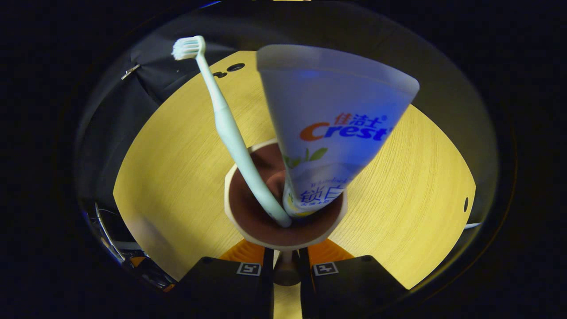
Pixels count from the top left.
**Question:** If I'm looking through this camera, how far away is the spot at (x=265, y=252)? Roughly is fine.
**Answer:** 9 cm.

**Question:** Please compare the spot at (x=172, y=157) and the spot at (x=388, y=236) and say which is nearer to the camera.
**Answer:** The spot at (x=388, y=236).

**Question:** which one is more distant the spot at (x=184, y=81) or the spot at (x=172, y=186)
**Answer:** The spot at (x=184, y=81).

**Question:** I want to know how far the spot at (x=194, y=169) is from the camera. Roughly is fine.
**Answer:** 20 cm.

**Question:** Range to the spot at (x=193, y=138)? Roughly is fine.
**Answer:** 23 cm.

